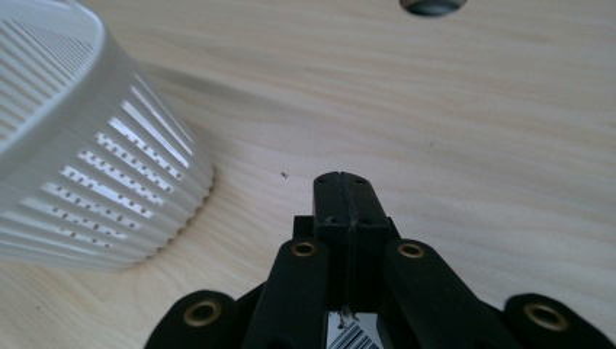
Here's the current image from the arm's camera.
What depth would a depth sensor at the camera report for the surface at (565,242)?
A. 70 mm B. 141 mm C. 99 mm
B
Which one is farther, camera-wise: the surface at (520,237) or the surface at (35,28)?
A. the surface at (520,237) B. the surface at (35,28)
B
If you measured from the camera, would the surface at (205,18) or the surface at (98,159) be closer?
A. the surface at (98,159) B. the surface at (205,18)
A
the depth at the surface at (342,64)?
A. 384 mm B. 223 mm
B
